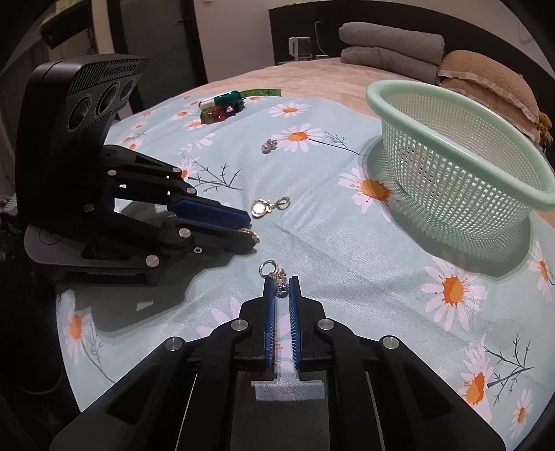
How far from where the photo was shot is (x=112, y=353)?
3.51 inches

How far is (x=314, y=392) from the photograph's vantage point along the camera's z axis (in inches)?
3.12

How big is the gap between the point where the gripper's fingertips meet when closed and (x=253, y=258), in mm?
26

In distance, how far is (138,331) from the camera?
0.332ft

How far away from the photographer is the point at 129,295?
4.67 inches

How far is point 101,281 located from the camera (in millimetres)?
74

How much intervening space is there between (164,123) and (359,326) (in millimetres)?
459

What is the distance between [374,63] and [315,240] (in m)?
1.295

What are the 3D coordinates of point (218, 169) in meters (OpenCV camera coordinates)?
(-0.058, -0.061, 0.199)

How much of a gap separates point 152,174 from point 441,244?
0.725 ft

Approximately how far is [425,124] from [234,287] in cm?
27.8

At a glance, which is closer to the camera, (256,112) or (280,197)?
(280,197)

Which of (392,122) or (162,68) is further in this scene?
(162,68)

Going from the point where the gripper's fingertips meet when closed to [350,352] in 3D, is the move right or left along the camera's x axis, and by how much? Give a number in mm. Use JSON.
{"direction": "right", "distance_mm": 24}

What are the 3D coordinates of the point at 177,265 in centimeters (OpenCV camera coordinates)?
(-6.8, 2.4, 13.4)

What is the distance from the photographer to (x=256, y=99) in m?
0.351

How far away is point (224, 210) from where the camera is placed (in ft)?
0.480

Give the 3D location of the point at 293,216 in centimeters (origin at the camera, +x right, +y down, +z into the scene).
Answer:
(1.2, -1.1, 15.4)

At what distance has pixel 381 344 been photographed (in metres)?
0.063

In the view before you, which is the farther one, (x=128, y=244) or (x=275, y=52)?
(x=275, y=52)

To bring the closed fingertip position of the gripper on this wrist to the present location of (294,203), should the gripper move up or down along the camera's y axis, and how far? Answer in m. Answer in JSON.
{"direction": "up", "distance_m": 0.057}

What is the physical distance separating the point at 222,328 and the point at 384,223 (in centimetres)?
12.5

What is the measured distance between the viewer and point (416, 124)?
9.1cm

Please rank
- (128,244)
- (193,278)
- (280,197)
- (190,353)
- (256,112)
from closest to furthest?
(190,353) < (128,244) < (193,278) < (280,197) < (256,112)

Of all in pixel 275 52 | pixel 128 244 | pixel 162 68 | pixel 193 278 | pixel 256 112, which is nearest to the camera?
pixel 128 244

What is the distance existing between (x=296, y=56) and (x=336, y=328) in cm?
185.6

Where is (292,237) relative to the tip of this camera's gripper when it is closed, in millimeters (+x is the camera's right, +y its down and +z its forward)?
(9, -32, 14)
